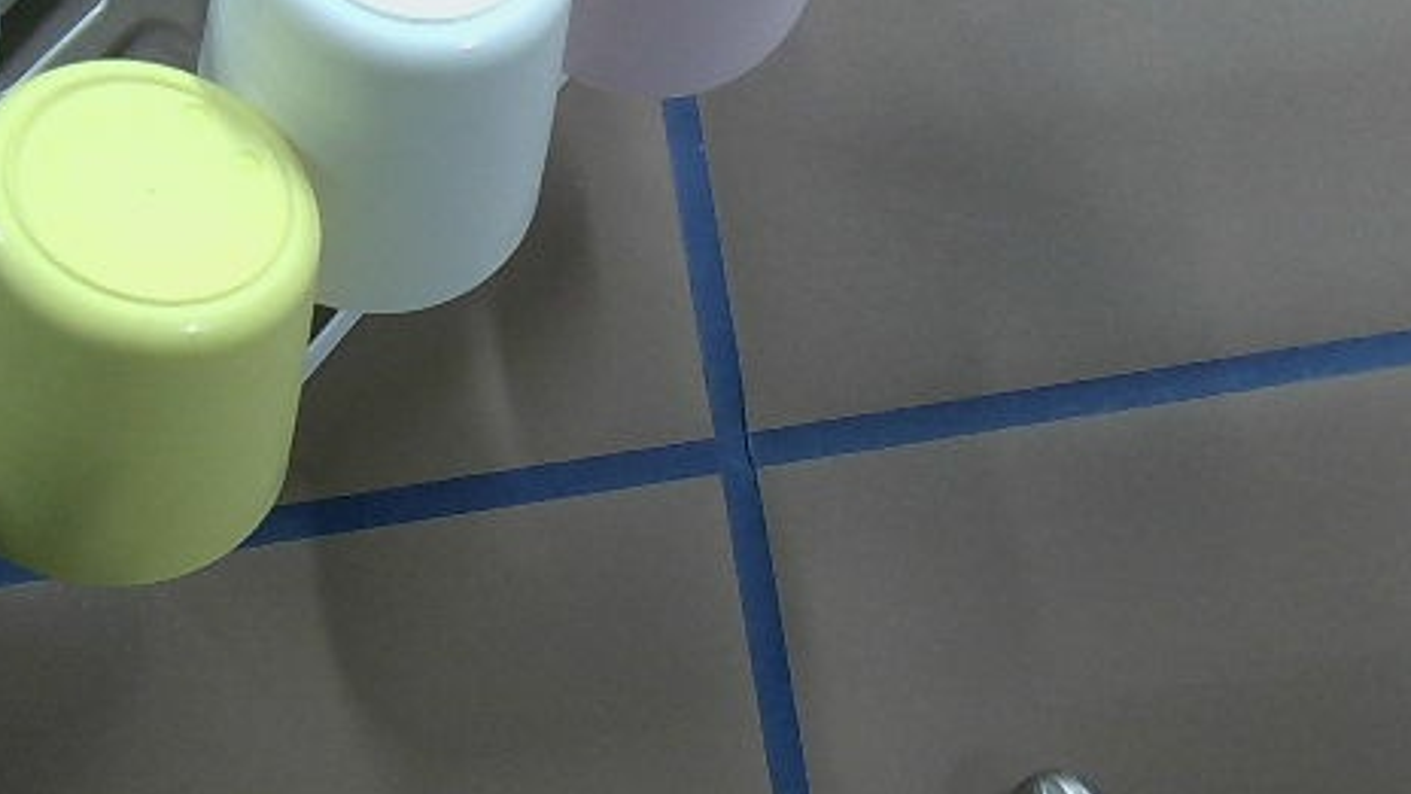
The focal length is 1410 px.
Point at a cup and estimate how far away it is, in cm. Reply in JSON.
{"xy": [120, 317], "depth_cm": 22.2}
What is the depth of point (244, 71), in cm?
24.3
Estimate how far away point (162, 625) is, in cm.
37.4
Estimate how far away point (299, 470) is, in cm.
37.7
